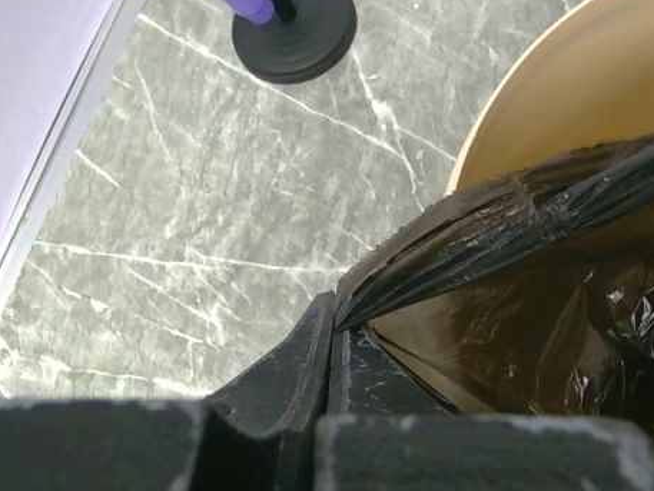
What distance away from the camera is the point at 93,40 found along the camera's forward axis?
0.57 meters

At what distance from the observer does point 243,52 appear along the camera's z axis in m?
0.51

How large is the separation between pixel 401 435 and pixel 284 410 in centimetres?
4.6

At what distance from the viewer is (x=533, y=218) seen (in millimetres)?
123

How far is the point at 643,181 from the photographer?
0.405ft

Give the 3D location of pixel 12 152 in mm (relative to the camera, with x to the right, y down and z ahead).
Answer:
(-292, -86, 534)

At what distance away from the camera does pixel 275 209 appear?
0.47m

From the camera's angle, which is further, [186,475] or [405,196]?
[405,196]

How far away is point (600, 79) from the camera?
21.7 centimetres

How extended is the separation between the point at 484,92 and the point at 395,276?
374 mm

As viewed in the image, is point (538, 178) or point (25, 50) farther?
point (25, 50)

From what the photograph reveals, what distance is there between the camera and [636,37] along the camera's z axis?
208mm

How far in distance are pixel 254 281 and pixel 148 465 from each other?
43.3 cm

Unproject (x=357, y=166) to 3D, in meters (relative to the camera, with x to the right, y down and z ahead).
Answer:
(0.025, -0.065, 0.464)

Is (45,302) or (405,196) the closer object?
(405,196)

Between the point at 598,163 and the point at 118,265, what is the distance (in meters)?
0.45

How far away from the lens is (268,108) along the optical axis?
1.641ft

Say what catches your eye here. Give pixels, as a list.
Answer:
- film (578, 202)
